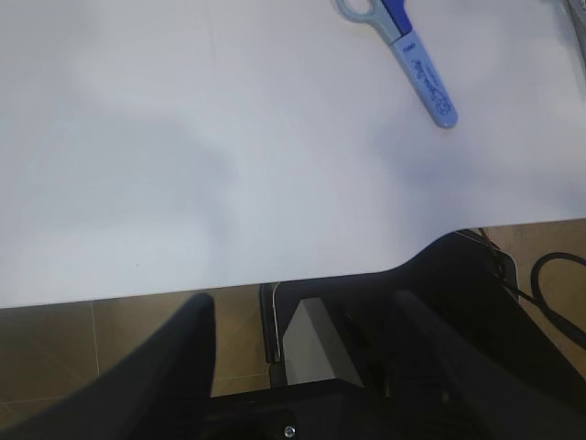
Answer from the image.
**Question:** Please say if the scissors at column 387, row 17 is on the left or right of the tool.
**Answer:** Right.

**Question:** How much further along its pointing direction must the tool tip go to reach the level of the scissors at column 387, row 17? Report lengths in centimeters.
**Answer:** 22.0 cm.

